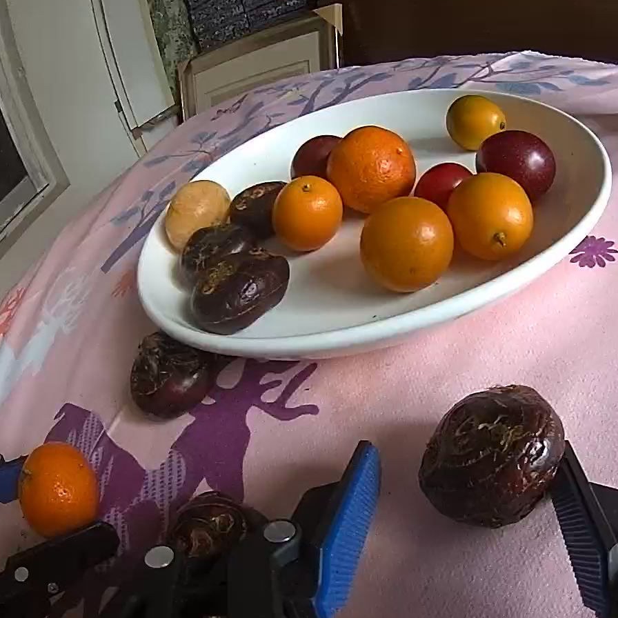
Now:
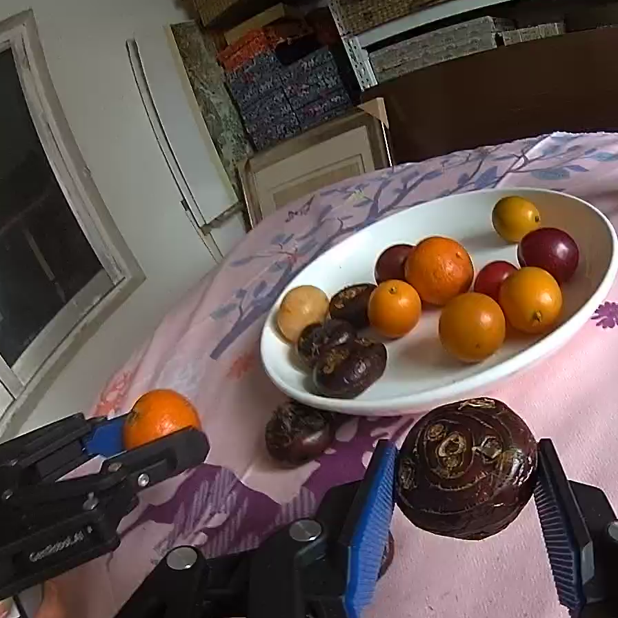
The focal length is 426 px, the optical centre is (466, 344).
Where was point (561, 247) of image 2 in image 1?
[534, 156]
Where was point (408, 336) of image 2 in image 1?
[321, 251]
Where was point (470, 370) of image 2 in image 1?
[400, 304]
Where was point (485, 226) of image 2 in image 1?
[436, 128]
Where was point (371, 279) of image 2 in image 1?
[286, 176]
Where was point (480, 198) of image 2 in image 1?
[434, 96]
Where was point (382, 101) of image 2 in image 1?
[340, 8]
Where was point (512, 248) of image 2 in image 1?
[469, 155]
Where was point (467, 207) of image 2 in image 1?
[416, 104]
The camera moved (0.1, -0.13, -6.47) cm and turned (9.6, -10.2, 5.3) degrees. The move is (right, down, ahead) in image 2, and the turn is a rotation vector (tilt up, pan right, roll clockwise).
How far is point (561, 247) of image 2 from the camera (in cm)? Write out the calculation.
In image 1: (534, 156)
Lens distortion: too large to triangulate
Depth by eye ~ 25.6 cm
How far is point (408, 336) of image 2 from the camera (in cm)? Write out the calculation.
In image 1: (321, 251)
Lens distortion: too large to triangulate
Depth by eye ~ 27.9 cm
